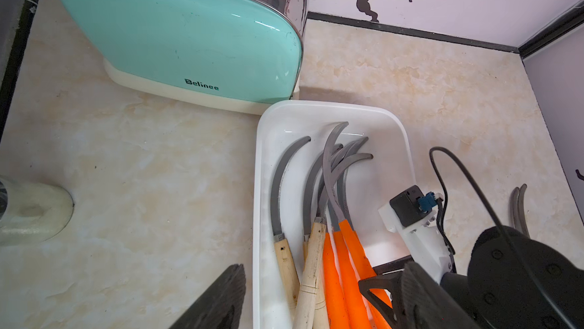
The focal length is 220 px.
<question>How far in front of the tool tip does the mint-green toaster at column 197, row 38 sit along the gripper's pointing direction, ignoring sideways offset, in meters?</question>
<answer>Close to 0.199 m.</answer>
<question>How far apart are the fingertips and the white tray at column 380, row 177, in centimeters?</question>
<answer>It measures 33.9 cm.</answer>
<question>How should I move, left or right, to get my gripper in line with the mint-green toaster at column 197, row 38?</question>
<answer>For the mint-green toaster at column 197, row 38, it's left.</answer>
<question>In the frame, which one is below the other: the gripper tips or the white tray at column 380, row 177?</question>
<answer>The gripper tips appear below the white tray at column 380, row 177 in the frame.</answer>
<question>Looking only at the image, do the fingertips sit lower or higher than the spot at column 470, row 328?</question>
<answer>In the image, the fingertips appear higher than the spot at column 470, row 328.</answer>
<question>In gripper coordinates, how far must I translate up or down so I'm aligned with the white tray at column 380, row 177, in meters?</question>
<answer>The up/down move of the end effector in its own frame that lines it up with the white tray at column 380, row 177 is 0.143 m down.</answer>
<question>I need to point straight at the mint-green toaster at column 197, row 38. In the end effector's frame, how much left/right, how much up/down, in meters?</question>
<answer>Move the gripper 0.131 m left and 0.080 m up.</answer>
